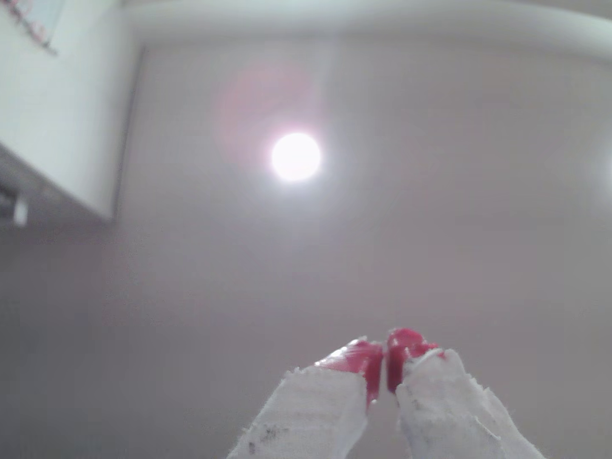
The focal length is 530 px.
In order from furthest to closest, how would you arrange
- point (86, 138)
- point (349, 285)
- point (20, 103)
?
point (349, 285)
point (86, 138)
point (20, 103)

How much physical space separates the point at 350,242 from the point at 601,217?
447 millimetres

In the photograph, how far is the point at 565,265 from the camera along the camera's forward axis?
78.5 cm

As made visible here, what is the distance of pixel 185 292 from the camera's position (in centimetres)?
82.5

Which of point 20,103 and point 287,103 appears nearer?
point 20,103

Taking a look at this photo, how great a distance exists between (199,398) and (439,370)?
0.769 m

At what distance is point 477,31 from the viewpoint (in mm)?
836

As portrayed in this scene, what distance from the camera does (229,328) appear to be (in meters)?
0.810

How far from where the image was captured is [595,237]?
78.9 cm

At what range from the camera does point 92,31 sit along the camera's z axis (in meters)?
0.649

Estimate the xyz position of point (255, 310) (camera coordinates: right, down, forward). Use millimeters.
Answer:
(-79, 126, 812)

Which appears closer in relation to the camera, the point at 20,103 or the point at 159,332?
the point at 20,103

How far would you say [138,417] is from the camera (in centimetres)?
79.4

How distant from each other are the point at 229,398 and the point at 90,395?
0.261 metres

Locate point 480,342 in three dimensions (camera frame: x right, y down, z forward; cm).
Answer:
(27.3, 17.9, 77.6)

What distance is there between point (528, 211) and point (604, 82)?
33.8 cm

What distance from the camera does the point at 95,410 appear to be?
0.800 metres

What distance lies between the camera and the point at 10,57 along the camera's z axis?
17.98 inches

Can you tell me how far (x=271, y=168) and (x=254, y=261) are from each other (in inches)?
6.00

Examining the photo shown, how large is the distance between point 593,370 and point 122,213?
2.808 feet

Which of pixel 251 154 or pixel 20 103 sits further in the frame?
pixel 251 154

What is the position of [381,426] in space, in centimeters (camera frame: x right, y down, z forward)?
(11.1, 29.8, 74.1)

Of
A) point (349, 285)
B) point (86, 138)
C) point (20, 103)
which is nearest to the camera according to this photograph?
point (20, 103)
